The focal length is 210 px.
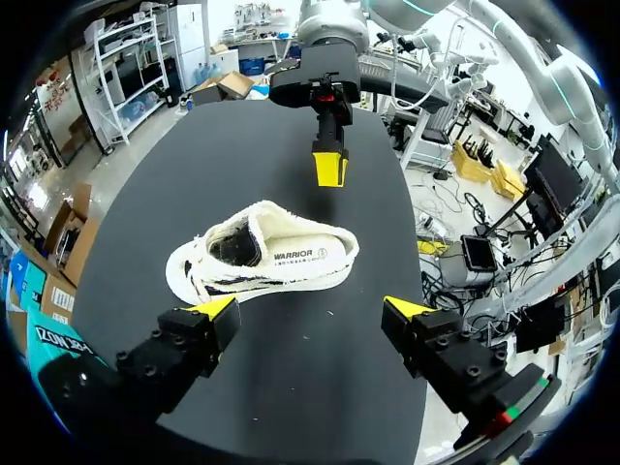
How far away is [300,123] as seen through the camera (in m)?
0.503

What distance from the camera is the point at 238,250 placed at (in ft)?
0.664

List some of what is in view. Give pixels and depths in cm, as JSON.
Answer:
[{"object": "shoe", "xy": [263, 263], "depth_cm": 18.6}]

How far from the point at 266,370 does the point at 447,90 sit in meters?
2.092

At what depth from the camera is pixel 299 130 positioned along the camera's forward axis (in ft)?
1.580

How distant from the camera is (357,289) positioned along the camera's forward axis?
0.273 metres

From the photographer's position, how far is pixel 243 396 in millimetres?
181

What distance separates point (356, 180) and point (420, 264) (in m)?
0.894

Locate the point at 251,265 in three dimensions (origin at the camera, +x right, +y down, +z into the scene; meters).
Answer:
(-0.058, 0.037, 0.189)

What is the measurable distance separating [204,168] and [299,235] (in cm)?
28.7

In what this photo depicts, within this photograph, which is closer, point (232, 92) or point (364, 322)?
point (364, 322)

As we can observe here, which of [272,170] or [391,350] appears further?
[272,170]

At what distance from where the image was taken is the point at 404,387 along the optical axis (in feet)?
0.637

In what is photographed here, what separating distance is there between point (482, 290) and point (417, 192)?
93.9 cm

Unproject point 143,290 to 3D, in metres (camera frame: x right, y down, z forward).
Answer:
(-0.274, 0.102, 0.238)

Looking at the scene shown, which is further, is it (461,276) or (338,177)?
(461,276)

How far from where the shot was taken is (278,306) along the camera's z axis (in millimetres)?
253

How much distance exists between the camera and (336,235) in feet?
0.882
